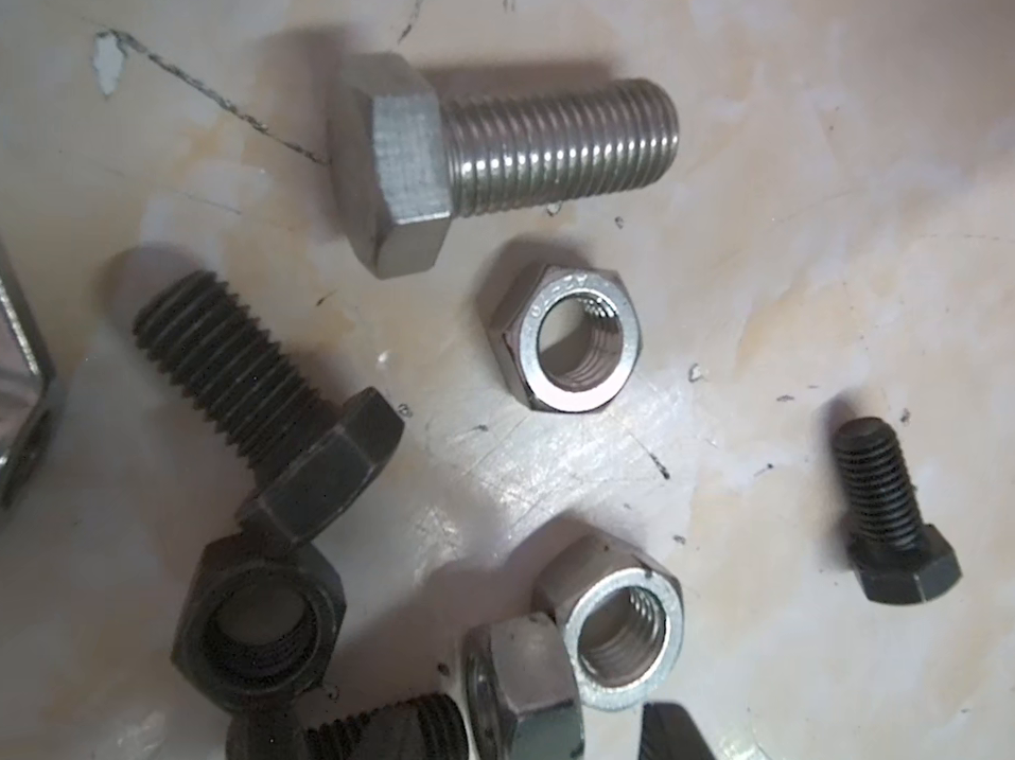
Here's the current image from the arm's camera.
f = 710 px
Could a parallel gripper set to 1 cm close around the silver nut at <564, 375>?
=> No
nearer the camera? the big silver screw at <431, 159> or the silver nut at <564, 375>
=> The big silver screw
